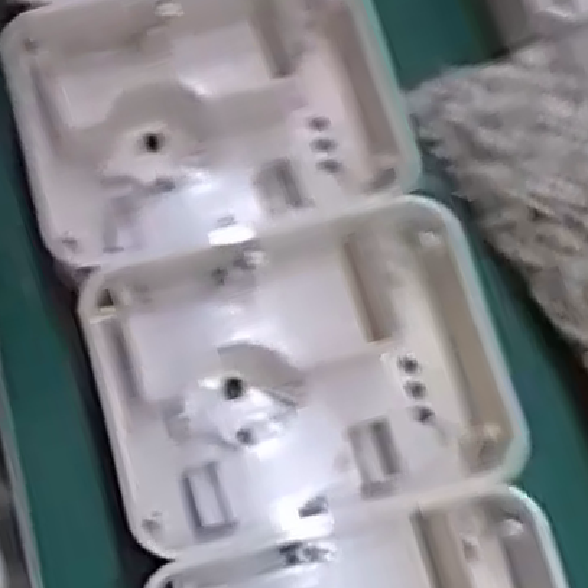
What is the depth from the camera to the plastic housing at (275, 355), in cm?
36.7
